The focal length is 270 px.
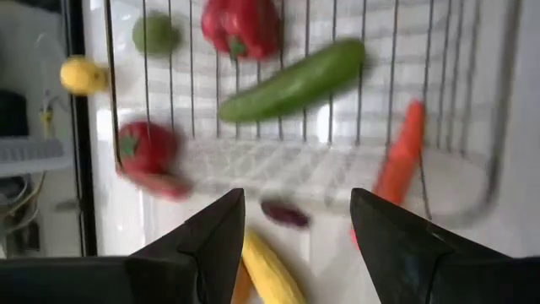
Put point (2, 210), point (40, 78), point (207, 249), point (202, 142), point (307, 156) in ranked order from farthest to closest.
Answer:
point (2, 210), point (40, 78), point (202, 142), point (307, 156), point (207, 249)

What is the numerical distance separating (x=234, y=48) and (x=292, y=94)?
0.080 m

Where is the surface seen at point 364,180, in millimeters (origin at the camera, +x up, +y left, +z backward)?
(-26, -94, -280)

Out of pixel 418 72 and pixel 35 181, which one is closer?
pixel 418 72

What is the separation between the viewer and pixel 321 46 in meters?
0.283

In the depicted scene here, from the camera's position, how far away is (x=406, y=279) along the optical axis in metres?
0.069

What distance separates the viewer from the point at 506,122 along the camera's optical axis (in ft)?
0.735

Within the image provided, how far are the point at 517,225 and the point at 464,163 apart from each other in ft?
0.215

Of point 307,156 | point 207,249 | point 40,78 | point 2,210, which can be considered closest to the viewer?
point 207,249

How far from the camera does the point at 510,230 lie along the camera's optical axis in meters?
0.231

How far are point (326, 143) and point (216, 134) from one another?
0.475ft

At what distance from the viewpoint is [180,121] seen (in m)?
0.377

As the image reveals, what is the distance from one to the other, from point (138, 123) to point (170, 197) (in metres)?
0.105

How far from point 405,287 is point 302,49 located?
0.267 m

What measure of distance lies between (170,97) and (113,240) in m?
0.280

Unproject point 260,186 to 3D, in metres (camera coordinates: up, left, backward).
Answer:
(-0.038, 0.015, -0.333)

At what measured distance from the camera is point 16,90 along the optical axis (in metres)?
2.186

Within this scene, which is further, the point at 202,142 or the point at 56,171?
the point at 56,171

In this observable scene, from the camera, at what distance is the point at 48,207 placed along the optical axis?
87.28 inches

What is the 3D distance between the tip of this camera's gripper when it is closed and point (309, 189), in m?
0.200

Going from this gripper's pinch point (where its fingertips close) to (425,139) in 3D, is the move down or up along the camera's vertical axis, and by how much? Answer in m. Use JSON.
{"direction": "up", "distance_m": 0.033}

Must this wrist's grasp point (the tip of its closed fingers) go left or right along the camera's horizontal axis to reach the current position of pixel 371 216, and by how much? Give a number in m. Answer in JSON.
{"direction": "right", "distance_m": 0.021}

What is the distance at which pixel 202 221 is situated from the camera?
76mm

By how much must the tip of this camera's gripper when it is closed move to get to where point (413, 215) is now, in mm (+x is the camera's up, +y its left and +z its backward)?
(1, -31, 31)

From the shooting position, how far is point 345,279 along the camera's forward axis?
11.79 inches

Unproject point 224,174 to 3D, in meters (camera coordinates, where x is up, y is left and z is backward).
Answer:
(-0.026, 0.063, -0.355)

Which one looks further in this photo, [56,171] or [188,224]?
[56,171]
